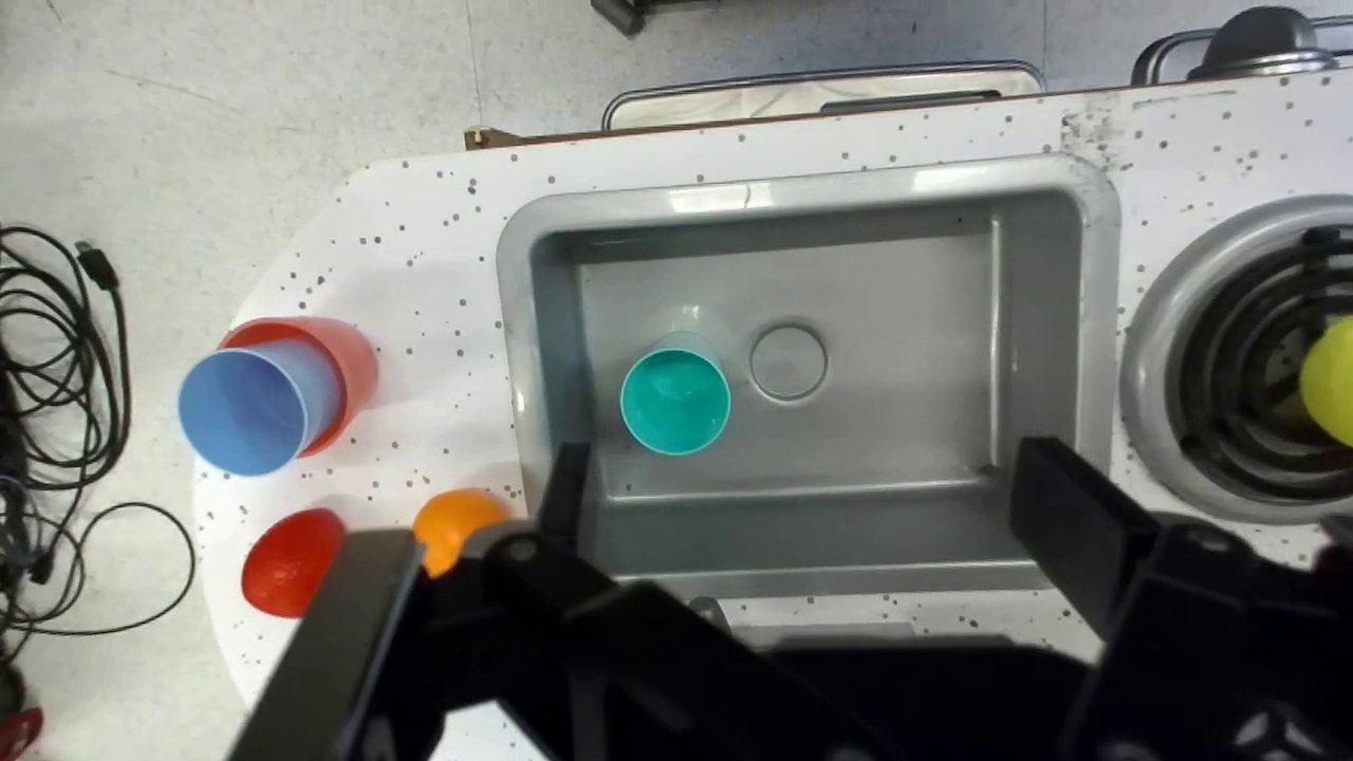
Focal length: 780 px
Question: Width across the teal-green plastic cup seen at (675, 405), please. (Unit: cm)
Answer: 4.9

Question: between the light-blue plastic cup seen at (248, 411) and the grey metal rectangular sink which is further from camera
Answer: grey metal rectangular sink

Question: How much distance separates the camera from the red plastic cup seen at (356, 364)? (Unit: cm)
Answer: 32.2

